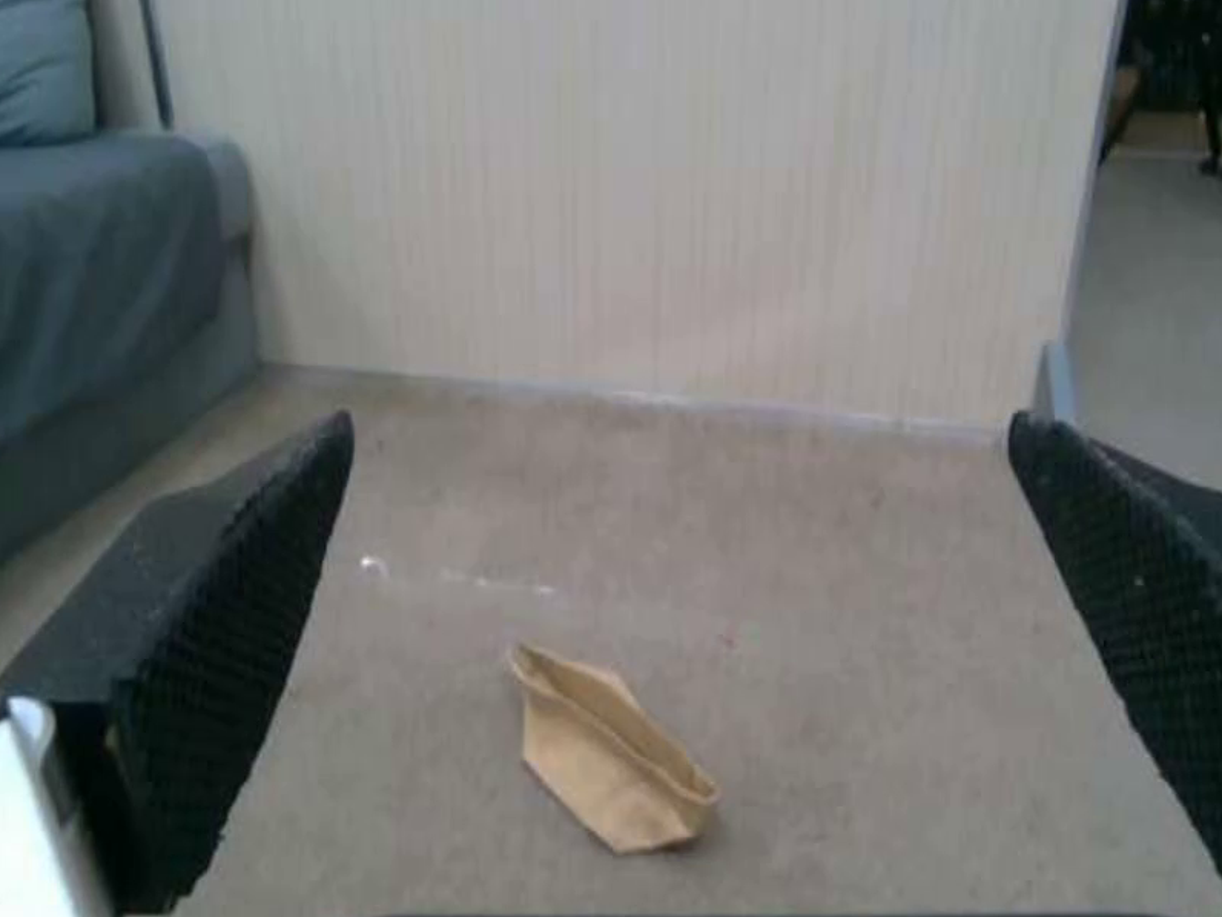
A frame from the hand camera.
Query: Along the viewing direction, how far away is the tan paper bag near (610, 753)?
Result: 59cm
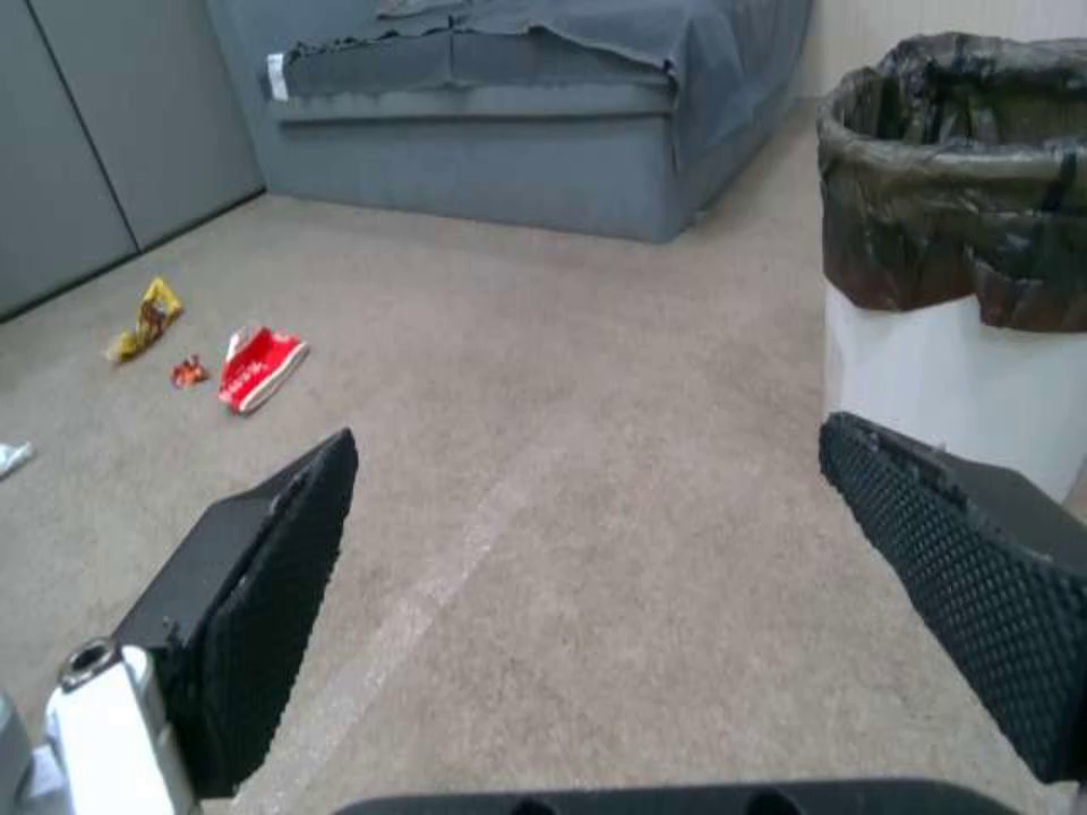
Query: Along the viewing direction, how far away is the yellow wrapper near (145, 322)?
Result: 108cm
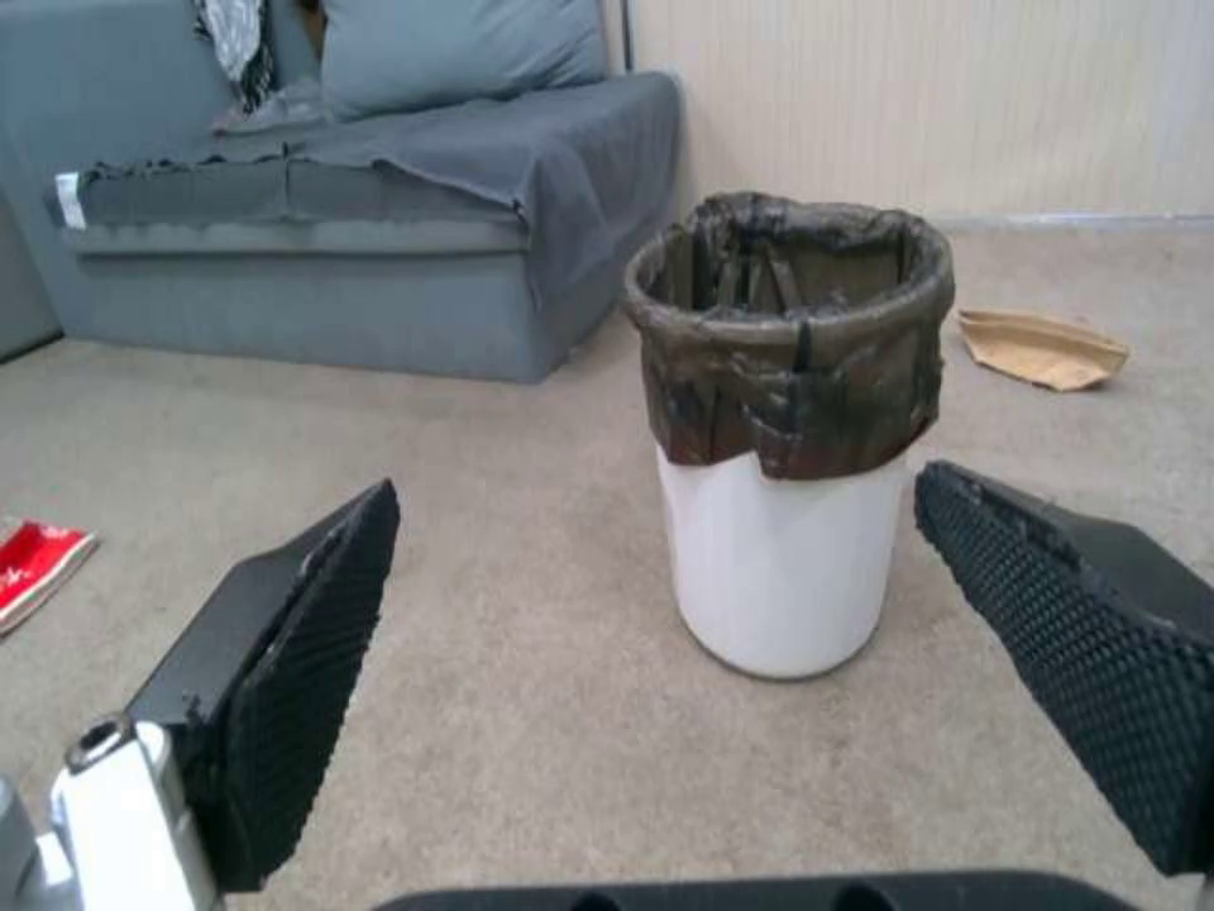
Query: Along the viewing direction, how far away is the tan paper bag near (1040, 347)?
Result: 87cm
